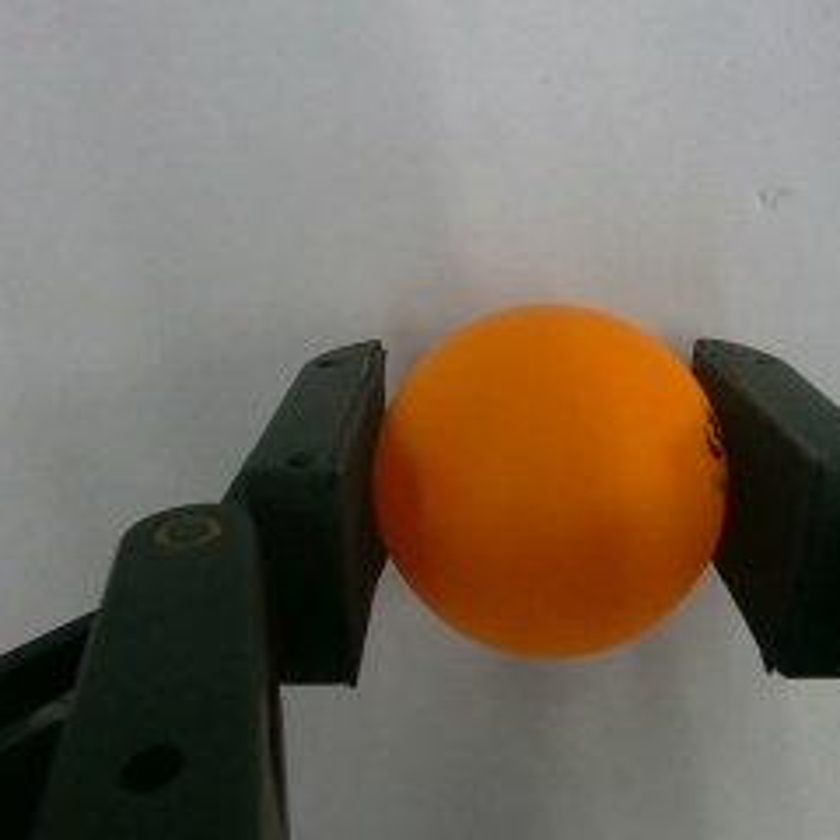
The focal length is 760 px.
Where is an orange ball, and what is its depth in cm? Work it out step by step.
Pixel: (551, 474)
Edges: (376, 481), (726, 481)
Size in pixels = 726 - 376 = 350 px
Actual size: about 3.8 cm
Depth = focal length * actual size / size in pixels = 760 * 3.8 / 350 = 8.3 cm
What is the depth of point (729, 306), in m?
0.107
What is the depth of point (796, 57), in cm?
10.4
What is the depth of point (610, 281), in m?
0.107
